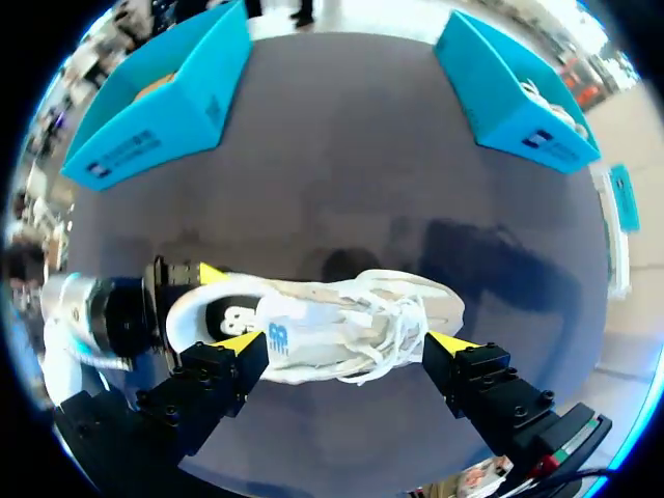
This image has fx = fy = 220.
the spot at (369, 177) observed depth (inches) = 10
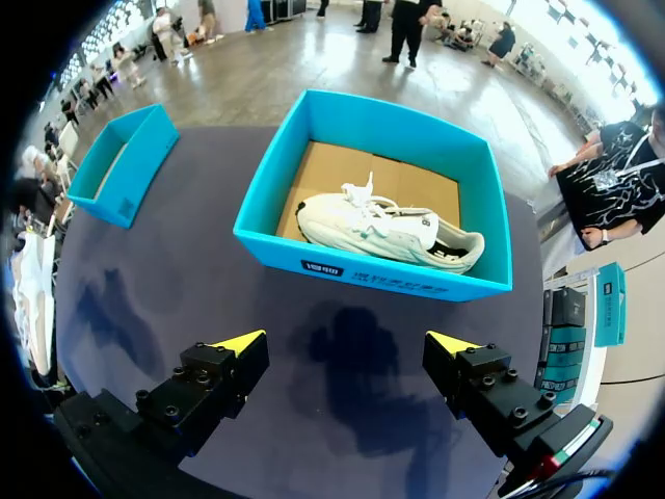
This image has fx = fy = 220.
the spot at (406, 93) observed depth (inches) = 70
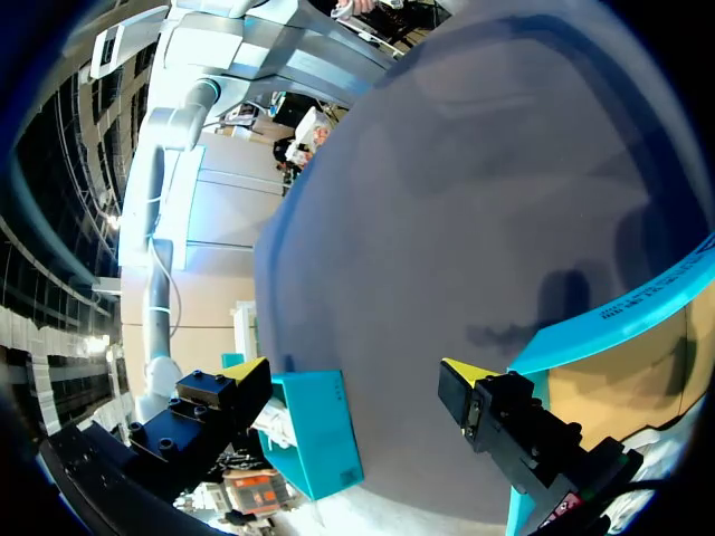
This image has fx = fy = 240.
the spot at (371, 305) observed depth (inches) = 17
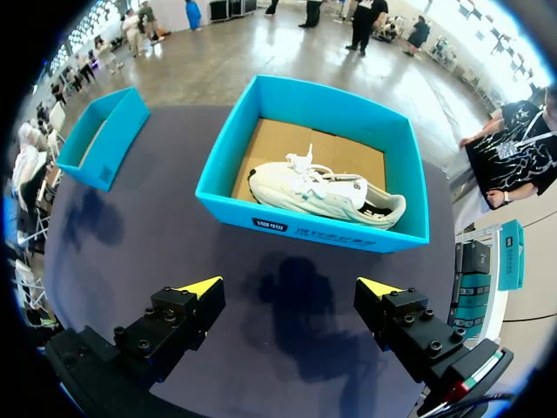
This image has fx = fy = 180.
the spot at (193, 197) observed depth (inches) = 14
